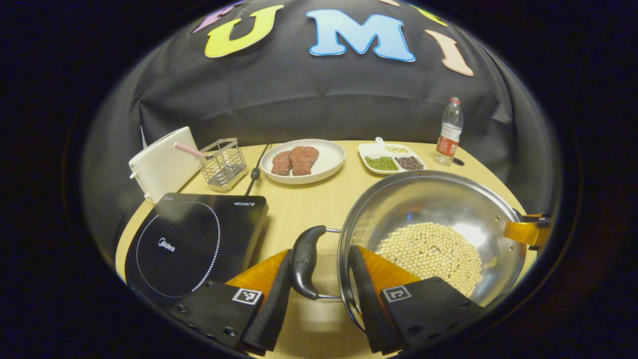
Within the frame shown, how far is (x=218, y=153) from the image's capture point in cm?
29.4

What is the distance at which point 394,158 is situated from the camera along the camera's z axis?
37.1 cm

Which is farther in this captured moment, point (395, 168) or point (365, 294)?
point (395, 168)

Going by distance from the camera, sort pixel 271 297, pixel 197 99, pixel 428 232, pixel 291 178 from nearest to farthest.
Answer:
pixel 271 297, pixel 428 232, pixel 291 178, pixel 197 99

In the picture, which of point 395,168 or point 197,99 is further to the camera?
point 197,99

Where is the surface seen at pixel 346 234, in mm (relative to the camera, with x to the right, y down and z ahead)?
(26, 57, 142)

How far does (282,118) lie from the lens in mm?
487

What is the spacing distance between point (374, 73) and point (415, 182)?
1.394ft

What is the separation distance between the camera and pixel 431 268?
0.456ft

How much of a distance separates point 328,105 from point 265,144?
271 mm

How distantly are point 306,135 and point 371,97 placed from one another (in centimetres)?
26.3

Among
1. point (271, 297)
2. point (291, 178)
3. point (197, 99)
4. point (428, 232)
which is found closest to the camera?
point (271, 297)

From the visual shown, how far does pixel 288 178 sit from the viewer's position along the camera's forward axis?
1.035 ft

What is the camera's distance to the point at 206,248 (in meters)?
0.15

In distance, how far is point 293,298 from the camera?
5.64 inches

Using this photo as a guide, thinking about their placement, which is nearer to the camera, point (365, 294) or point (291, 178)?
point (365, 294)

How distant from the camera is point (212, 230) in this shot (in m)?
0.17

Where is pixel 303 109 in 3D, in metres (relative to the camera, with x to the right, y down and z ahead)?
(-0.049, -0.263, 0.465)

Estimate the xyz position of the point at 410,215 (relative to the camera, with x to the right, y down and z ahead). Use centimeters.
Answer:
(14.0, 5.8, 21.0)

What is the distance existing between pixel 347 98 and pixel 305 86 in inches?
5.41

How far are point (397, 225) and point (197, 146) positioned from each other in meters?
0.79

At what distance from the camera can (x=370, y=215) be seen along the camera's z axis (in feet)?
0.60

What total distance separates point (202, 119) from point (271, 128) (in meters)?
0.31
